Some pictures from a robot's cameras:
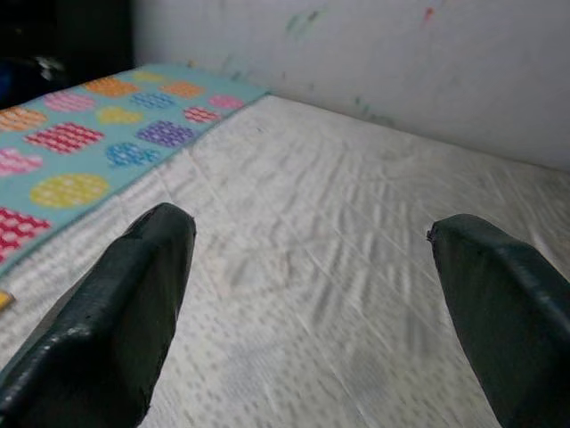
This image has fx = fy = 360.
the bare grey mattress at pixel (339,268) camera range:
0.667 meters.
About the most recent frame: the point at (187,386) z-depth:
0.443 meters.
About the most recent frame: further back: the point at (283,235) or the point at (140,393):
The point at (283,235).
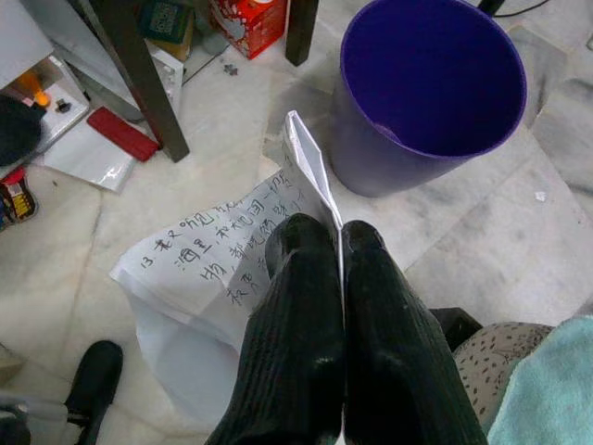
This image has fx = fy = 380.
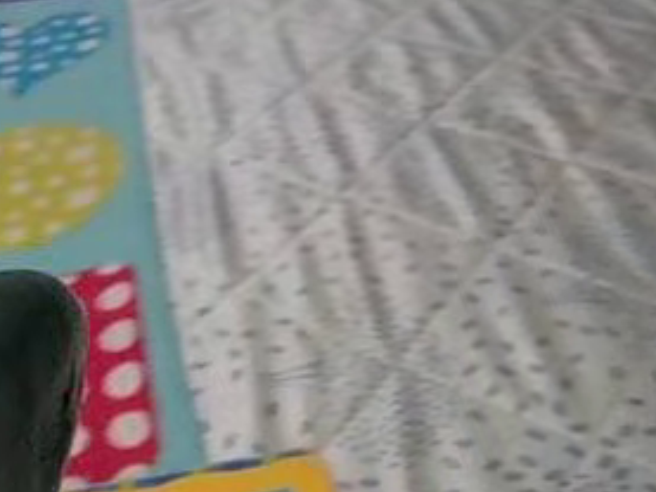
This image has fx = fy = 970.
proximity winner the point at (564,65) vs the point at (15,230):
The point at (15,230).
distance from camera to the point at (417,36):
0.722 meters.
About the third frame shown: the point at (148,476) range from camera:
0.409 meters.
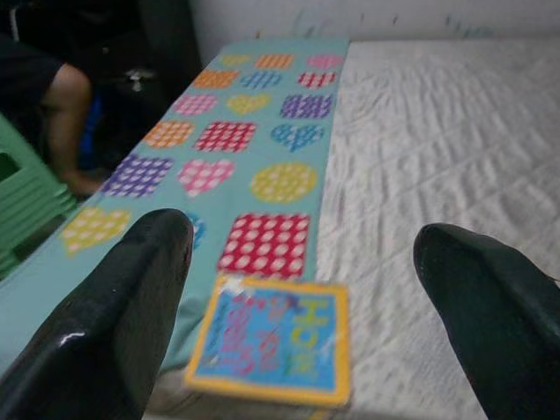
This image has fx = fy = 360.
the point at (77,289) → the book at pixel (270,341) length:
0.422 meters.
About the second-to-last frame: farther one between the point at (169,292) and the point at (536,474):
The point at (169,292).
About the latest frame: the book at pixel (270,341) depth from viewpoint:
0.456 meters.
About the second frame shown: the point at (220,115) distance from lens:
0.794 meters.
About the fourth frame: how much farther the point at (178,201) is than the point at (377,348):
0.266 meters.
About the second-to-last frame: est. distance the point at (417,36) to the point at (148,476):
0.428 meters.
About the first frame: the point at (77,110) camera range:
1.040 meters.
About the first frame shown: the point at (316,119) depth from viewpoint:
1.323 meters.
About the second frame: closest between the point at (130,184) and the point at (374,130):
The point at (374,130).
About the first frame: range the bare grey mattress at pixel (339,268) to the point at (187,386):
0.333 meters.
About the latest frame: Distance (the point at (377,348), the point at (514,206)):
0.375 meters.
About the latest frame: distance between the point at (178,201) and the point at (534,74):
1.052 meters.
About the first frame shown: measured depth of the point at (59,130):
0.930 meters.
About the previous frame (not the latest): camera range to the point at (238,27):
0.746 meters.
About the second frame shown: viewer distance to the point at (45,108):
0.691 meters.
